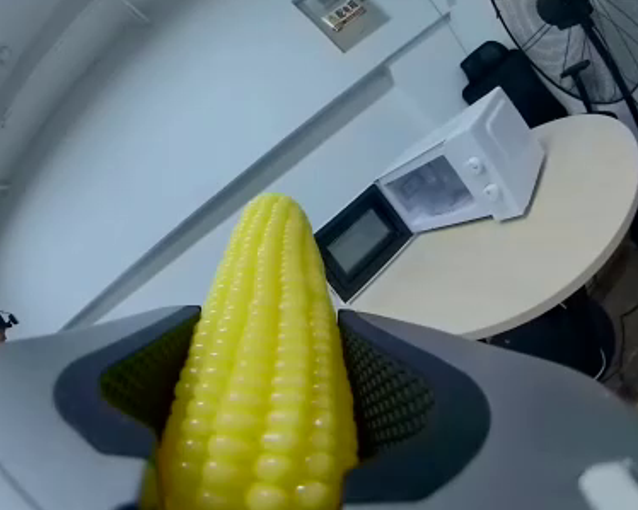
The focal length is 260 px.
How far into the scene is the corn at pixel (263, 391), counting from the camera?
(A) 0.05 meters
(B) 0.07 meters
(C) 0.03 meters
B
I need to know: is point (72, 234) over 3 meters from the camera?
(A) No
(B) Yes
A
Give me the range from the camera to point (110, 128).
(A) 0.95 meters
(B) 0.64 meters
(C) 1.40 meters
C
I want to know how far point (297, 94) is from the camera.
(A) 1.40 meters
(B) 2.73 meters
A
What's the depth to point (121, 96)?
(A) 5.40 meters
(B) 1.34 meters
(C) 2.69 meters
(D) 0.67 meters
B
